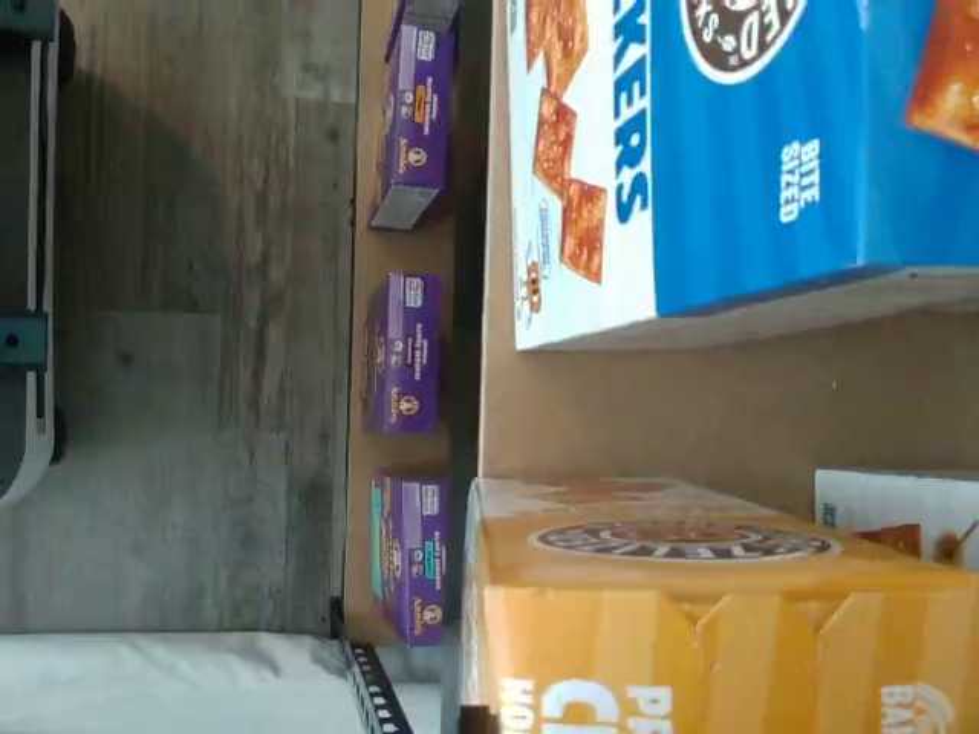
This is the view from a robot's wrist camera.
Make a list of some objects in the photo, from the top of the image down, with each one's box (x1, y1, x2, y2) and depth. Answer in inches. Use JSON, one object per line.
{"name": "blue cracker box", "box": [506, 0, 979, 349], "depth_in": 7.9}
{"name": "black metal cart", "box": [0, 0, 75, 503], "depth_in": 26.5}
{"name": "purple box", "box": [370, 24, 454, 229], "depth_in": 31.4}
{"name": "purple box", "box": [361, 274, 442, 433], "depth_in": 30.8}
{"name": "white box", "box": [815, 469, 979, 570], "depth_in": 11.9}
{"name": "purple box", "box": [372, 474, 448, 647], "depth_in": 30.9}

